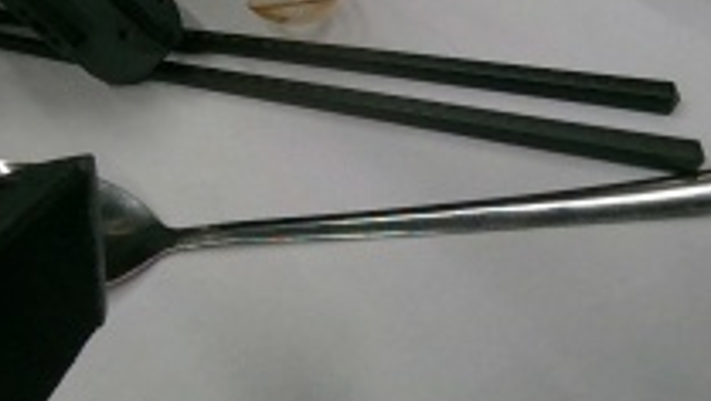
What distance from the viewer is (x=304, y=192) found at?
0.175 m

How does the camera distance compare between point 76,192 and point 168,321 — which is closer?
point 76,192

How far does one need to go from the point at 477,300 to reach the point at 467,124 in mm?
45

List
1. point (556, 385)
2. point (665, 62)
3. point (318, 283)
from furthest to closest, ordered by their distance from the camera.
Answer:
point (665, 62) → point (318, 283) → point (556, 385)

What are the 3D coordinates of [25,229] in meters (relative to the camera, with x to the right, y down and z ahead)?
(-0.031, 0.003, 0.071)

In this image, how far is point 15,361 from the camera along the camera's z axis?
7.1 cm

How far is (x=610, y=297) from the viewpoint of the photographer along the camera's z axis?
0.483 feet

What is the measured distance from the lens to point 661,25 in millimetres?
189

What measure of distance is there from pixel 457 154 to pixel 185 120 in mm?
73

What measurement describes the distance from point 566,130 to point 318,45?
7.2 centimetres

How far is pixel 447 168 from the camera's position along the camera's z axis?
17.2 centimetres

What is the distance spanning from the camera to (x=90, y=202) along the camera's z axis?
8.5 cm

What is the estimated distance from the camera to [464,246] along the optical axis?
0.524 ft

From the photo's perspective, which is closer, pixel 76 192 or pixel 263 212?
pixel 76 192

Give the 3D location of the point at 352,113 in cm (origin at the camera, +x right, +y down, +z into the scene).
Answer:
(-0.1, -2.2, 18.7)

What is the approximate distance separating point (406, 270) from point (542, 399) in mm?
38

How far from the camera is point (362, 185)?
17.4cm

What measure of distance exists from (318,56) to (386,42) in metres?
0.019

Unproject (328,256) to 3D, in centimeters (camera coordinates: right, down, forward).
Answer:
(-0.6, 1.2, 16.3)

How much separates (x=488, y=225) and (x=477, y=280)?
0.014m

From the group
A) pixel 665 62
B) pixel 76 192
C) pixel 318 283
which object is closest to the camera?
pixel 76 192

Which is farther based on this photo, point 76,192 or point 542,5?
point 542,5

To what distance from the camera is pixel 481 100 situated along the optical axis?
184 millimetres
